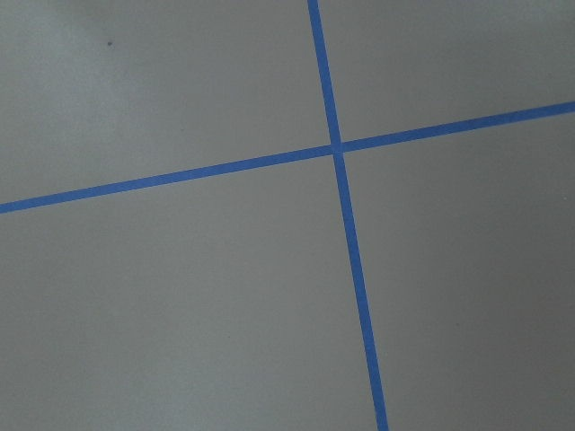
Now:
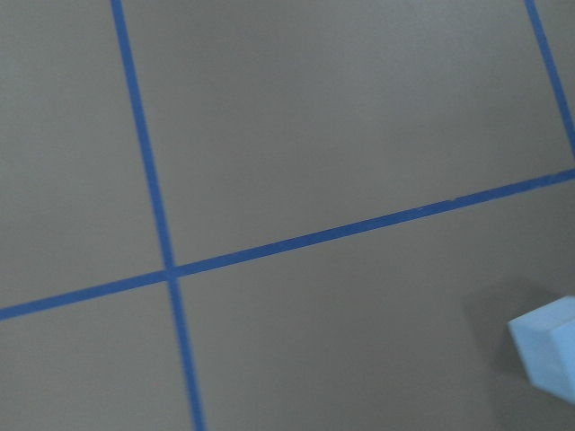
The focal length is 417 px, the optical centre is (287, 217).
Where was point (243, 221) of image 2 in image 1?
[407, 103]
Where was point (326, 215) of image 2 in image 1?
[490, 101]
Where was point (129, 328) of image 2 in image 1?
[298, 195]
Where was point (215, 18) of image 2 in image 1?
out of view
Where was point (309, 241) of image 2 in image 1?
[471, 126]
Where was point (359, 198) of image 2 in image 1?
[525, 87]
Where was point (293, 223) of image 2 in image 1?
[456, 107]
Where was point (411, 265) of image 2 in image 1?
out of view
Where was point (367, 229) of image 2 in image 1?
[530, 117]
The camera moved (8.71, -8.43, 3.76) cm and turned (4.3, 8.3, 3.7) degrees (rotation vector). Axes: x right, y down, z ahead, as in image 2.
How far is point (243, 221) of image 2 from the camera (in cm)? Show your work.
Match in image 1: (407, 103)
Lens distortion: small
With the camera's turn undone = (407, 103) rotated by (-4.3, -8.3, -3.7) degrees = (336, 134)
Shift in x = 336 - 243 = 93 px
Pixels from centre = 336 - 287 = 49 px
Depth = (focal length * move right - pixels from centre * move ahead) / shift = (417 * 8.71 - 49 * 3.76) / 93 = (3632.07 - 184.24) / 93 = 3447.83 / 93 = 37.1 cm
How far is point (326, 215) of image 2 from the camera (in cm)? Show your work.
Match in image 1: (490, 101)
Lens distortion: small
With the camera's turn undone = (490, 101) rotated by (-4.3, -8.3, -3.7) degrees = (411, 129)
Shift in y = 129 - 215 = -86 px
Pixels from centre = 129 - 217 = -88 px
Depth = (focal length * move down - pixels from centre * move ahead) / shift = (417 * (-8.43) - (-88) * 3.76) / (-86) = (-3515.31 - (-330.88)) / (-86) = -3184.43 / (-86) = 37.0 cm
